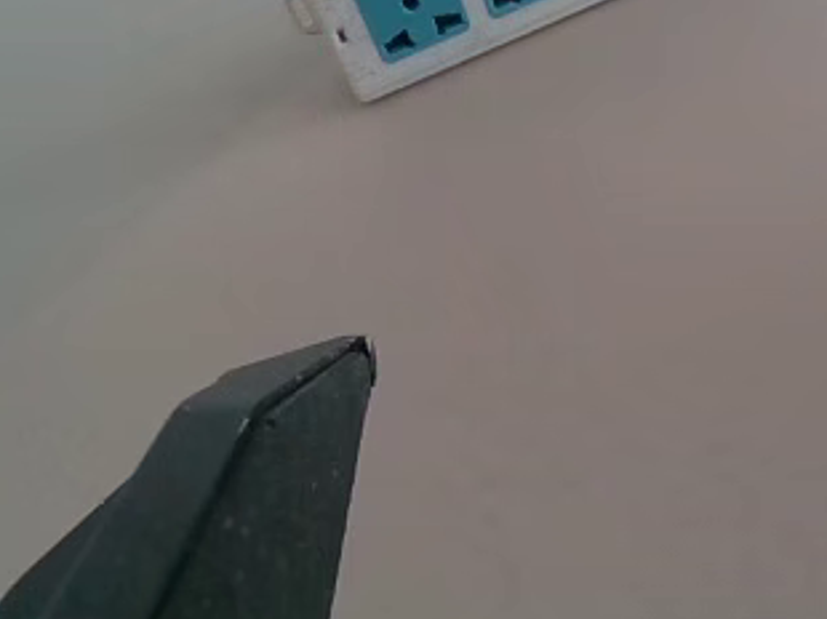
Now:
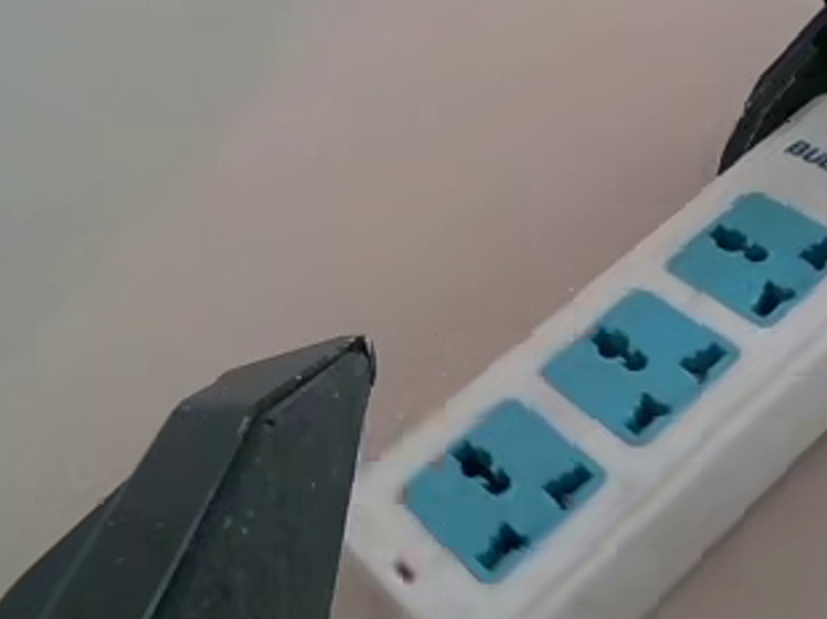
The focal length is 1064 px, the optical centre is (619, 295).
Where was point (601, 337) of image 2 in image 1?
moved
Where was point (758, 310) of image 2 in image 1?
moved
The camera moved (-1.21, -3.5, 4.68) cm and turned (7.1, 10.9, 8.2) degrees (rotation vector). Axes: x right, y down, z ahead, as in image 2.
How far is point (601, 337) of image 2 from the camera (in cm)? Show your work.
Match in image 1: it moved, so can't triangulate
Estimated depth ~ 25.2 cm
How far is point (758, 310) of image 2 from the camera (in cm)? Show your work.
Match in image 1: it moved, so can't triangulate
Estimated depth ~ 25.1 cm
